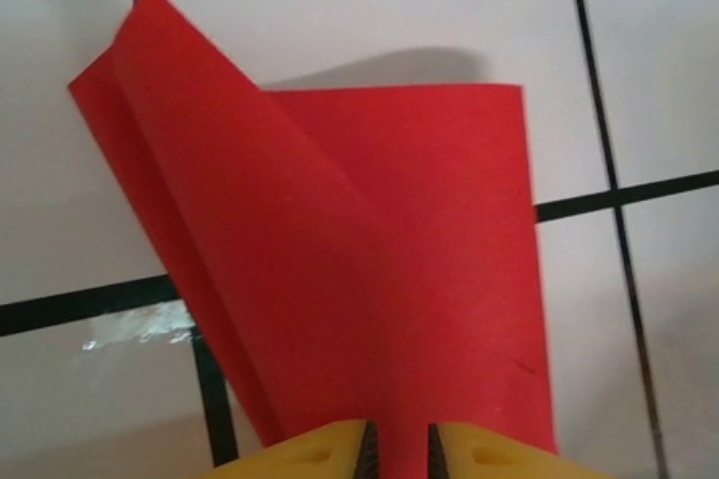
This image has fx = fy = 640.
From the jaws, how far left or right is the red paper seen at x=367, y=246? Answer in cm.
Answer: left 0.5 cm
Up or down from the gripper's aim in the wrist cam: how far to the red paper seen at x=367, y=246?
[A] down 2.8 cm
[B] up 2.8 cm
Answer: B
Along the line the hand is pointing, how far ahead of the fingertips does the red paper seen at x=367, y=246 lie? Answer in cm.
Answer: 1.1 cm
